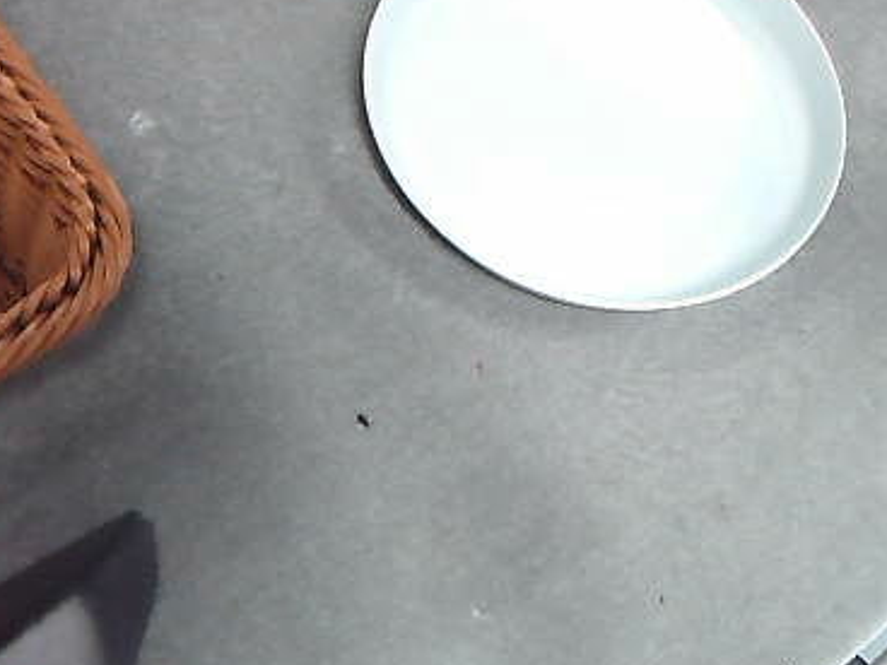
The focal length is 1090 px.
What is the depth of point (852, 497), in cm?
38.1
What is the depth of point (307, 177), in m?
0.397
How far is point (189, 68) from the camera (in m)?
0.407
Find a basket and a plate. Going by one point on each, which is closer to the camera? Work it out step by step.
Basket: at (30, 246), depth ≈ 33.3 cm
Plate: at (603, 102), depth ≈ 43.0 cm
Comparison: 33.3 < 43.0
Closer to the camera: basket
